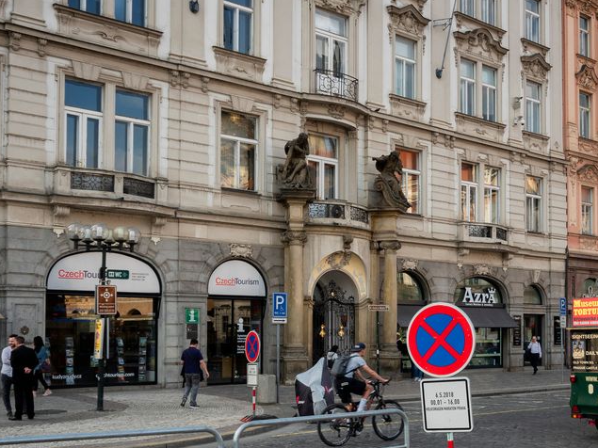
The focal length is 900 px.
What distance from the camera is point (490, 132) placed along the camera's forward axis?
3702 centimetres

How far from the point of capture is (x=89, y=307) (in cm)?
2520

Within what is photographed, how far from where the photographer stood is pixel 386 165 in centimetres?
3135

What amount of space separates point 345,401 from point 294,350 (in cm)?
1184

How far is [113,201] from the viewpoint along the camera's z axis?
24.8 m

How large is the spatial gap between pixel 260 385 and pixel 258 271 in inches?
287

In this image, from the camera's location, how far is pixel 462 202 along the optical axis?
35807 millimetres

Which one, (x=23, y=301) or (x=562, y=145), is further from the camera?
(x=562, y=145)

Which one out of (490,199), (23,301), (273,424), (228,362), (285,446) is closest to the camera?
(273,424)

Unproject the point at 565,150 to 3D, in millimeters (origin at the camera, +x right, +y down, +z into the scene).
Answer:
(12207, -3390, 40754)

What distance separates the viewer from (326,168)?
31337 mm

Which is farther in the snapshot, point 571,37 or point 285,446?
point 571,37

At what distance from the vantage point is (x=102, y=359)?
2002 centimetres

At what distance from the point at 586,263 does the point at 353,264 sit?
15.8 meters

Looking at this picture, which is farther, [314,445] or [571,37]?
[571,37]

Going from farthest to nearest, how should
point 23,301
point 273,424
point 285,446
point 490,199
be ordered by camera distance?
point 490,199, point 23,301, point 285,446, point 273,424

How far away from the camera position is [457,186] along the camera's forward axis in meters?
35.4

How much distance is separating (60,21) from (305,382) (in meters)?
13.3

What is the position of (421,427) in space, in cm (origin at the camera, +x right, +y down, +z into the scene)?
(241, 401, 1747)

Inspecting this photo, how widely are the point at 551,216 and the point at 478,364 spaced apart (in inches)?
313

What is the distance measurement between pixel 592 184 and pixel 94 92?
26.0m

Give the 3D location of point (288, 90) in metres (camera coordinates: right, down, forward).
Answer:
(-0.33, -4.37, 29.70)

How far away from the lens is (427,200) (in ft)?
112
